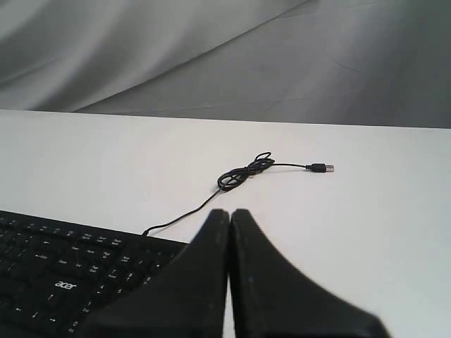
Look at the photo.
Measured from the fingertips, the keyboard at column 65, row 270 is 28.7 cm away.
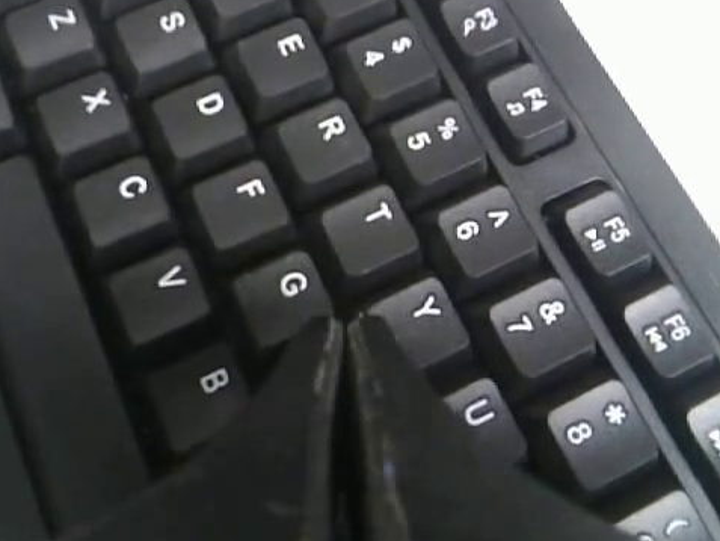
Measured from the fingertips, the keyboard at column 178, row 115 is 6.1 cm away.
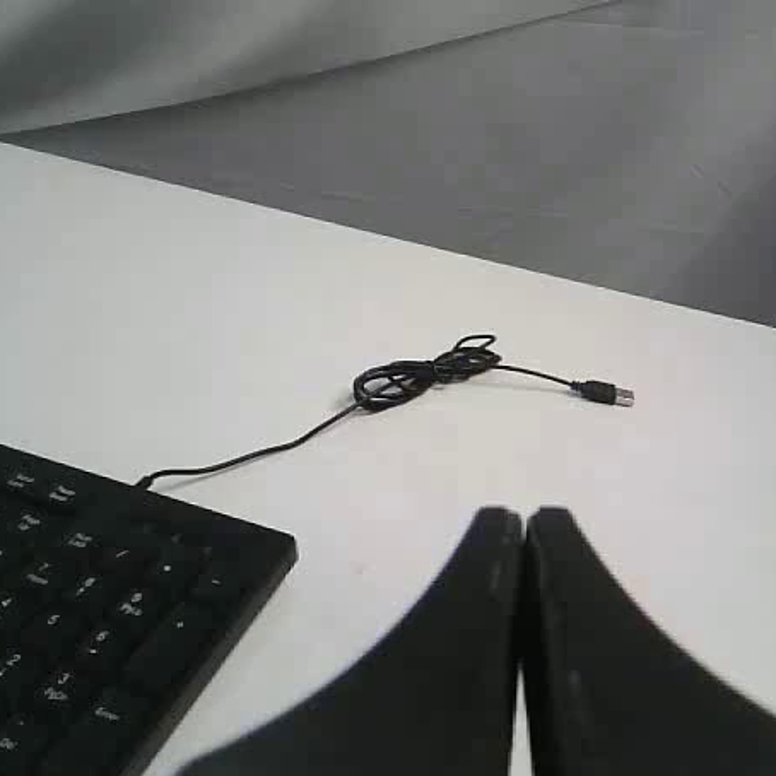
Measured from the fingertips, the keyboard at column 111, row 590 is 24.4 cm away.
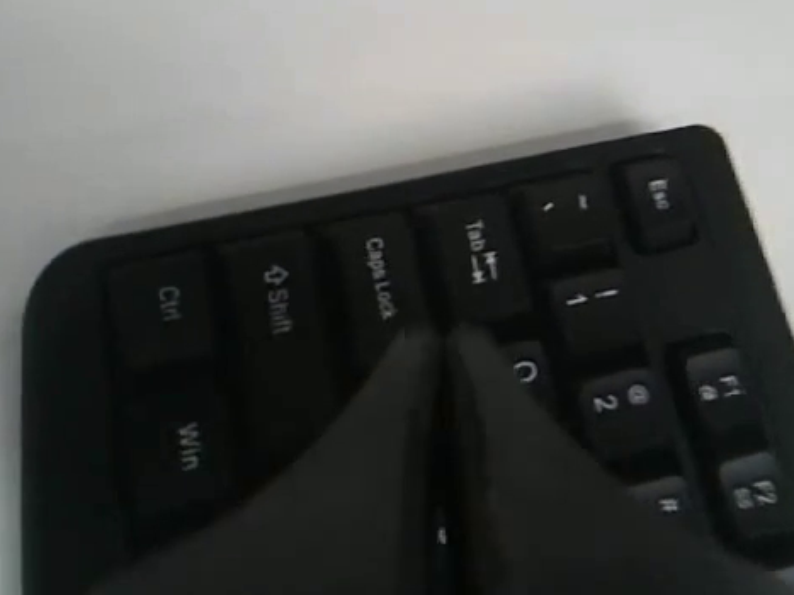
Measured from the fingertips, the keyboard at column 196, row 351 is 5.1 cm away.
